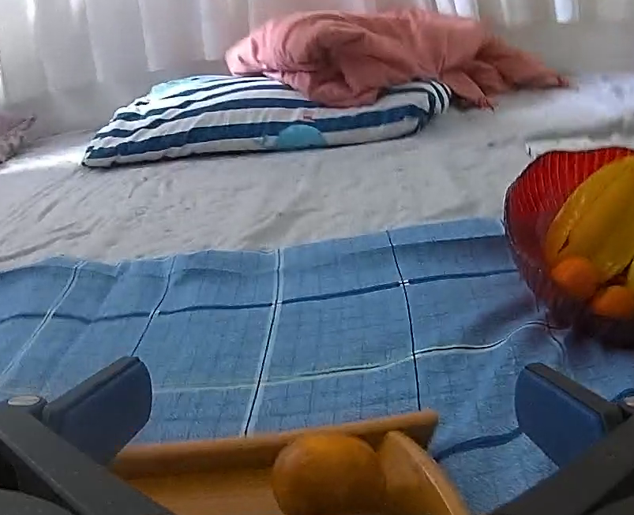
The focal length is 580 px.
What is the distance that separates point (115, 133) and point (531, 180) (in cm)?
91.8

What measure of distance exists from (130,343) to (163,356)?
40 mm

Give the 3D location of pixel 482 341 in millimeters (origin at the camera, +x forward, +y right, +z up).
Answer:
(410, 118, -61)

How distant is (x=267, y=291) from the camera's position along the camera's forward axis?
522 mm

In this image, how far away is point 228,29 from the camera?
1.50 meters

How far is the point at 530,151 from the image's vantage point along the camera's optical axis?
846mm

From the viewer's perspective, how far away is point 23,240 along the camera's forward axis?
77.9 centimetres

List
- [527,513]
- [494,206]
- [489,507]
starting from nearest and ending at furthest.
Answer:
[527,513]
[489,507]
[494,206]

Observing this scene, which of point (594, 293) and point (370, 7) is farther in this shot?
point (370, 7)

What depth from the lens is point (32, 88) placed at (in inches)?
62.16

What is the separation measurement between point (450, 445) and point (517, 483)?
0.159 feet

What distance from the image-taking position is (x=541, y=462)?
28.2 cm

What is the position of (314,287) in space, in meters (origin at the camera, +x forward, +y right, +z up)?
(0.517, -0.002, -0.026)

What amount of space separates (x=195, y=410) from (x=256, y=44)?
953 mm

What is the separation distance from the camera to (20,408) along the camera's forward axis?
8.8cm

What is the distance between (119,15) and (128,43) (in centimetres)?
8.8

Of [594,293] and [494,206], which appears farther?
[494,206]

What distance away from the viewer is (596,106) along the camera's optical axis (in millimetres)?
1050

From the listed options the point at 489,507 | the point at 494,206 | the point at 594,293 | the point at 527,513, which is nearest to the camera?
the point at 527,513

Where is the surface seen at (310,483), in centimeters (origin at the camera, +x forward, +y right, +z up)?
(24.8, -0.3, -10.0)

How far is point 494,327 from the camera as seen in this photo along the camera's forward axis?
424mm

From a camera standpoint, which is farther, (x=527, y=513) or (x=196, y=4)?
(x=196, y=4)

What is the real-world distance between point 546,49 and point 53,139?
142.4 cm
